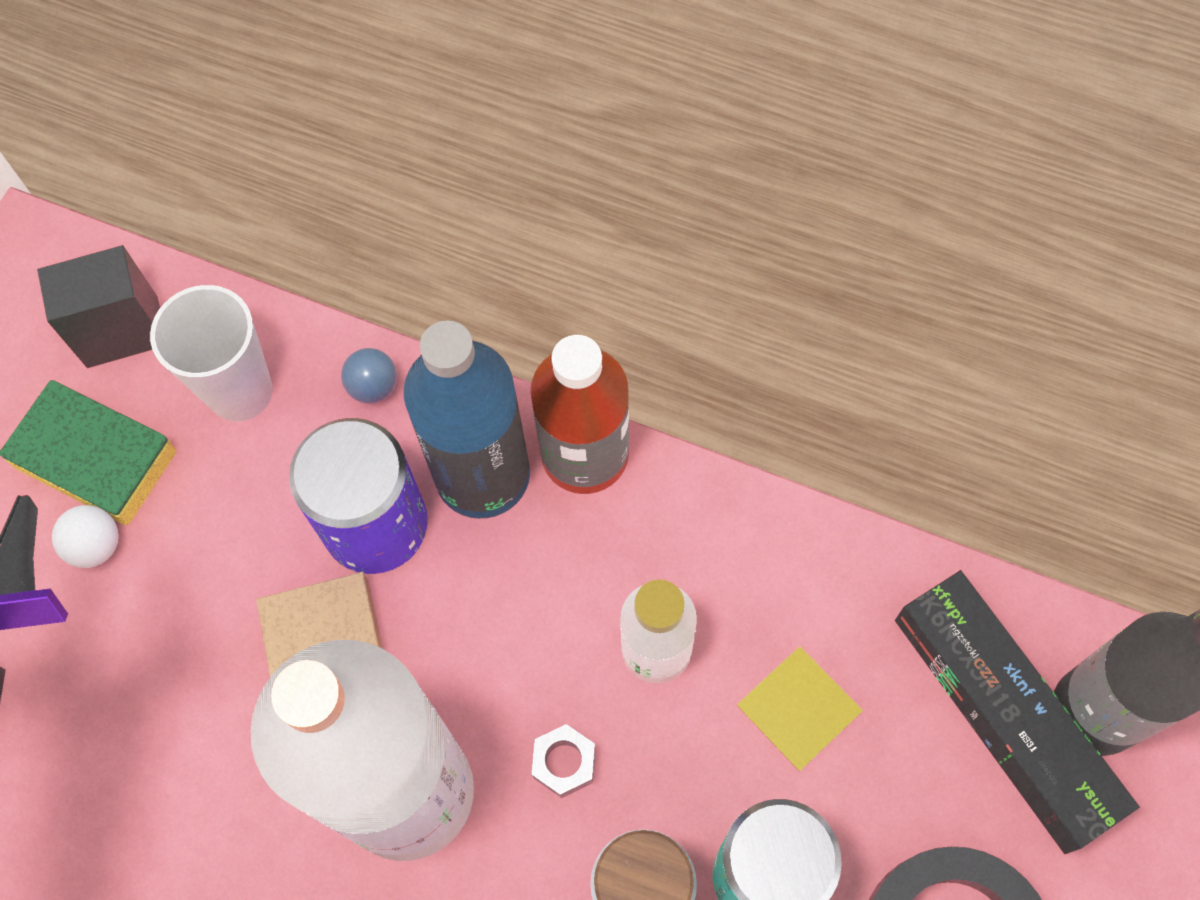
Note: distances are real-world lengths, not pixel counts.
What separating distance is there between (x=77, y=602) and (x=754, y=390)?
3.724 ft

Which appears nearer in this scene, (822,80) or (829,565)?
(829,565)

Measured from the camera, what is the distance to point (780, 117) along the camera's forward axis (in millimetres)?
2109

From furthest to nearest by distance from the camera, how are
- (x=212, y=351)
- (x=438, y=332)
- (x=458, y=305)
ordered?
(x=458, y=305) > (x=212, y=351) > (x=438, y=332)

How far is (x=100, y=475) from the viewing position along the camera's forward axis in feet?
3.25

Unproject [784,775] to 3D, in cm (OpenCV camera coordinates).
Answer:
(12.0, 21.2, 93.4)

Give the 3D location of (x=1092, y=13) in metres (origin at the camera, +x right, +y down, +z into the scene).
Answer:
(0.743, -0.658, 2.164)

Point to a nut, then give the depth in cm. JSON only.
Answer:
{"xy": [550, 744], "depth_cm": 92.4}

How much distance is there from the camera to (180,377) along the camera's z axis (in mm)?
945

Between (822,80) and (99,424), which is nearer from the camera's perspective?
(99,424)

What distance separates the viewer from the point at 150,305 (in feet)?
3.39

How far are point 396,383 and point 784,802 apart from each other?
0.42 m

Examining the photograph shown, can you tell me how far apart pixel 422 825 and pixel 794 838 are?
211mm

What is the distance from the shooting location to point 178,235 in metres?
2.06

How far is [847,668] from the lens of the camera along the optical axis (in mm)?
959

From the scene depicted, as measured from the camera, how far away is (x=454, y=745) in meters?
0.85

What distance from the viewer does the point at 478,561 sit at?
0.99 meters

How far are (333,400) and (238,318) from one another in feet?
0.31

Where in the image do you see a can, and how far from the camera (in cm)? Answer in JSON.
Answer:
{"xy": [359, 495], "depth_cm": 89.4}
